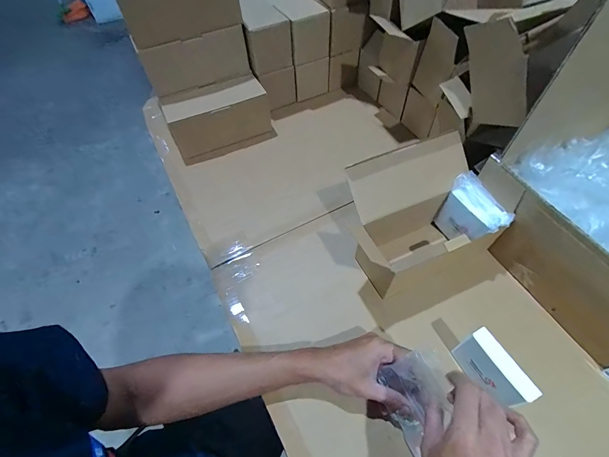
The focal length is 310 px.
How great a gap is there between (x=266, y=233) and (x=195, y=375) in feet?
0.884

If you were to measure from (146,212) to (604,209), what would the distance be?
5.587ft

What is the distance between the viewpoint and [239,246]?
0.560 m

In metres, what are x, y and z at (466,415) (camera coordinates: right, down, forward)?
(0.143, 0.165, 0.275)

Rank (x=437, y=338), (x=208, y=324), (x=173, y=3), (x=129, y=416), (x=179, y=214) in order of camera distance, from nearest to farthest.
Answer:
(x=129, y=416), (x=437, y=338), (x=173, y=3), (x=208, y=324), (x=179, y=214)

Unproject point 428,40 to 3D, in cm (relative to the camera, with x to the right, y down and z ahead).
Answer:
(23.1, -35.0, 57.9)

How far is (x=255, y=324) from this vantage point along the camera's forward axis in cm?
48.9

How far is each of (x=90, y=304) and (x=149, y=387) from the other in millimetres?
1250

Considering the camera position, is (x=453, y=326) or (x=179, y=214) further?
(x=179, y=214)

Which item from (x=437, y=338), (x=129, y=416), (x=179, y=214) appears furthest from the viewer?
(x=179, y=214)

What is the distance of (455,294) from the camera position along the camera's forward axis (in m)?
0.507

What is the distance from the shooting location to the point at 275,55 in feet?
2.342

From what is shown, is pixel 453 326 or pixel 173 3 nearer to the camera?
pixel 453 326

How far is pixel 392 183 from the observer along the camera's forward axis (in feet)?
1.606

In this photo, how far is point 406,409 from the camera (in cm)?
38.4

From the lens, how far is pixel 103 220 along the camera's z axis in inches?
62.19

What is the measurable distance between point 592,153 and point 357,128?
0.436 meters

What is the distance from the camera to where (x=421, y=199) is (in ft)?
1.649

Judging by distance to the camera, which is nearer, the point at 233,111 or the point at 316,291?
the point at 316,291

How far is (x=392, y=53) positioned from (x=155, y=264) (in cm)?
126.4

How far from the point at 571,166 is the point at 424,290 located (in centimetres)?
27.8

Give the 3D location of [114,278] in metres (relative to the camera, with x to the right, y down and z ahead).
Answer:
(-0.861, 0.226, 1.410)

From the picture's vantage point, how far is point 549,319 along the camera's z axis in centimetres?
49.2
